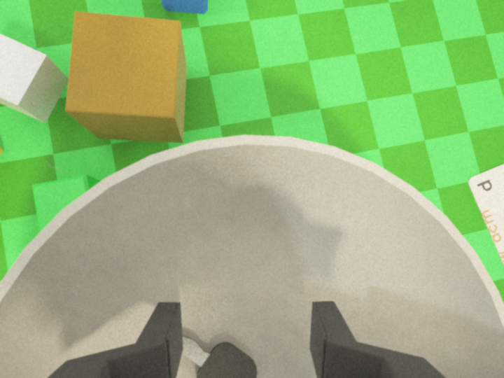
Input: What would it take, sideways and vertically, for the arm to point at the block seen at (59,196)? I need it in meters. Round it. Answer in a sentence.
Output: The end effector points straight at the block seen at (59,196) after shifting 0.08 m left and 0.05 m up.
Input: What would it take, sideways and vertically, for the arm to point at the block seen at (127,77)? I need it in meters. Round it. Answer in a sentence.
Output: The end effector points straight at the block seen at (127,77) after shifting 0.04 m left and 0.09 m up.
Input: What would it take, sideways and vertically, for the arm to point at the cube seen at (29,80)? I need it in meters. Round it. Answer in a sentence.
Output: The end effector points straight at the cube seen at (29,80) after shifting 0.09 m left and 0.09 m up.
Input: What would it take, sideways and vertically, for the arm to point at the bowl seen at (251,263)? I need it in meters. Round it. Answer in a sentence.
Output: The end effector points straight at the bowl seen at (251,263) after shifting 0.00 m right and 0.01 m up.
Input: What would it take, sideways and vertically, for the arm to point at the surface at (148,222)? I need it in meters. Round it. Answer in a sentence.
Output: The end effector points straight at the surface at (148,222) after shifting 0.04 m left and 0.04 m up.
Input: What would it take, sideways and vertically, for the arm to point at the surface at (463,218)? I need it in meters. Round it. Answer in a sentence.
Output: The end effector points straight at the surface at (463,218) after shifting 0.11 m right and 0.02 m up.
Input: Is the key seen at (220,360) on the left or right of the gripper as seen in the photo? Answer in a sentence.
Output: Aligning the TCP with the key seen at (220,360) requires a shift to the left.
Input: Suppose you drive the end effector forward by 0.053 m. Would you still come up short of the cube seen at (29,80)? Answer yes or no.
Output: no
